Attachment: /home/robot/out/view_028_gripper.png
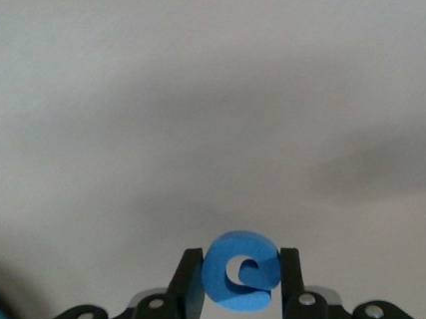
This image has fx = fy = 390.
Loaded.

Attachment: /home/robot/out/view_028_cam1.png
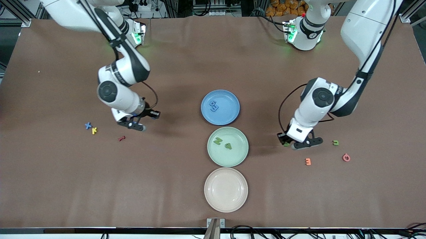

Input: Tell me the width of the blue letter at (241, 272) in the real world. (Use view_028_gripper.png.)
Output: The breadth of the blue letter at (241, 272) is about 2.9 centimeters.
